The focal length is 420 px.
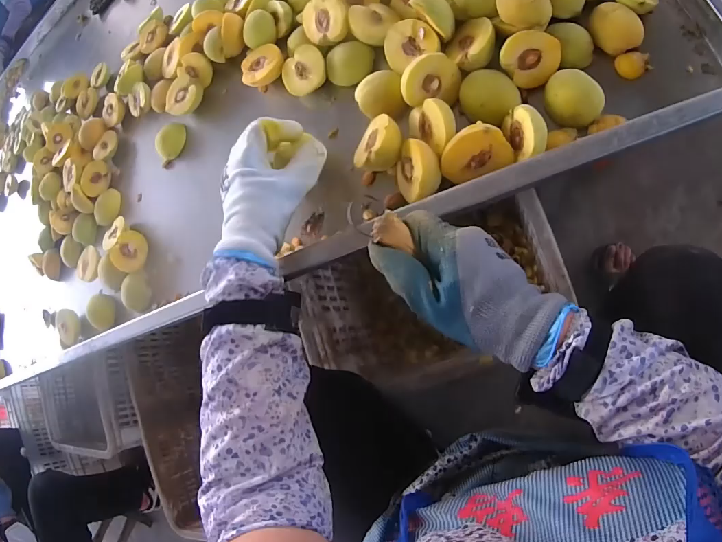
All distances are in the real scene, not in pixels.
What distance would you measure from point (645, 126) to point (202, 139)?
0.52 meters

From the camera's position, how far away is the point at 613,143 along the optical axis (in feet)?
0.95

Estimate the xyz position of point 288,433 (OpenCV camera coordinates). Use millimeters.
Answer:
(-57, 126, 307)

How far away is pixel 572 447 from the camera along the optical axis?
31.9cm

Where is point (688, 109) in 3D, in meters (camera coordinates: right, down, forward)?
(0.283, -0.137, 0.266)

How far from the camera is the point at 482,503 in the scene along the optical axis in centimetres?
26.3

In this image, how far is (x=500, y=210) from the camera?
0.64 metres

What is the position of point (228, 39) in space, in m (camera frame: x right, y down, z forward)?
(-0.178, -0.297, 0.471)

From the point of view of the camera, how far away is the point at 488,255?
0.29 metres

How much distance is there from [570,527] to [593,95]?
1.183 feet

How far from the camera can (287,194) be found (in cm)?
36.2

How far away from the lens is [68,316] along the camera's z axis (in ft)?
1.94

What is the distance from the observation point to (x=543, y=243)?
0.49 meters

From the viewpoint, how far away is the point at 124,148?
605mm

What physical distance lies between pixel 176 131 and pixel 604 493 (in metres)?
0.62

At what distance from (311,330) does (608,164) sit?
0.56 m

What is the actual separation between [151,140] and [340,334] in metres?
0.42
